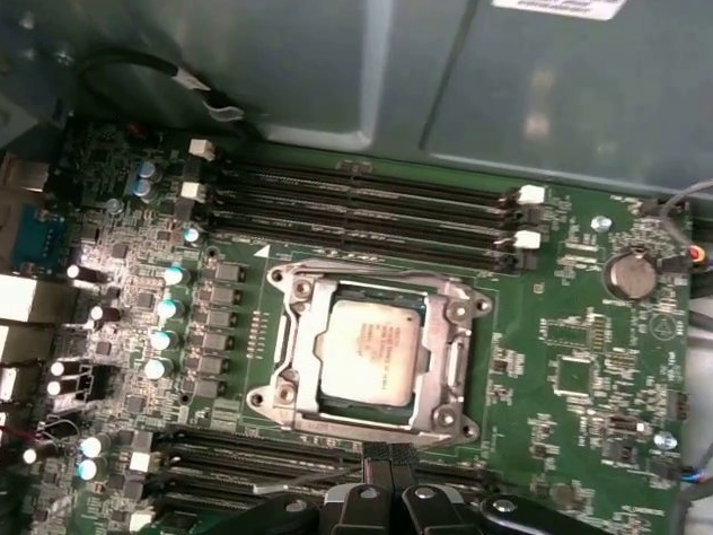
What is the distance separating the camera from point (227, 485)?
187 millimetres

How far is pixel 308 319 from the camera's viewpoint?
0.195 metres

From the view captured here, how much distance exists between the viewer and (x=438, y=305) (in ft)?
0.643

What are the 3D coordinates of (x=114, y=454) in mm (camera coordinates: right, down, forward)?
(-106, 82, 192)

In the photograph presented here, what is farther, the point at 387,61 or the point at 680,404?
the point at 680,404

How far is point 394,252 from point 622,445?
130 mm

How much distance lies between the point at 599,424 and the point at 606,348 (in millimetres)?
34

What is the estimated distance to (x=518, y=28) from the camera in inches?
4.74

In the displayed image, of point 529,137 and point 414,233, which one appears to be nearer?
point 529,137

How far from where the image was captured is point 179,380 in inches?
7.76

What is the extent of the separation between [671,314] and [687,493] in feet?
0.248

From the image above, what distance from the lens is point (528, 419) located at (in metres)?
0.196

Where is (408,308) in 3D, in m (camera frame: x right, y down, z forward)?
(0.023, 0.018, 0.196)

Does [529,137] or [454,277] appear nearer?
[529,137]

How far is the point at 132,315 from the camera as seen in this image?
20.1cm

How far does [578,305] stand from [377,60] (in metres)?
0.140

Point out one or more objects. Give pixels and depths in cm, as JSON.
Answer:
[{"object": "thin metal lever", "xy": [367, 271], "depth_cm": 20.1}, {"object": "cpu cover", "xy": [448, 354], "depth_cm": 19.4}, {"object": "coin battery", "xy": [631, 273], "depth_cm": 20.0}]

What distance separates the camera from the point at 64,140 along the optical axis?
208mm
